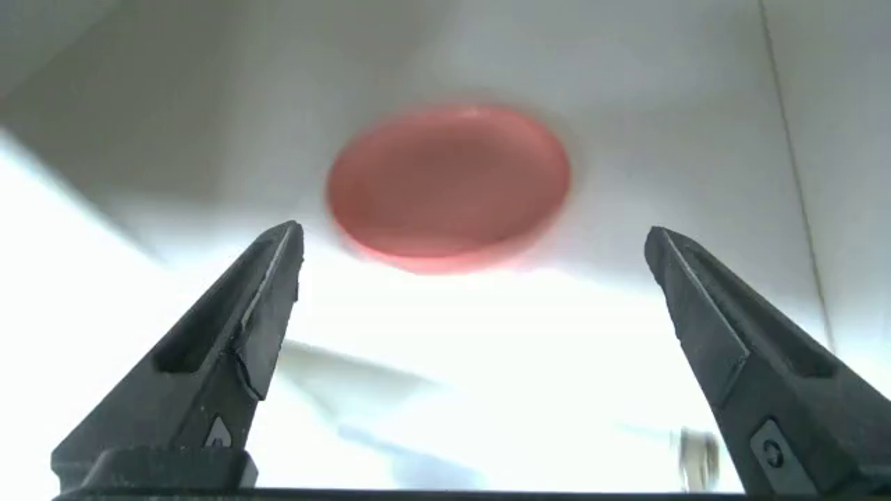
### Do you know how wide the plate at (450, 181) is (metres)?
roughly 0.189 m

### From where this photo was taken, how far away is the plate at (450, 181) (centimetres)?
roughly 37.2 cm

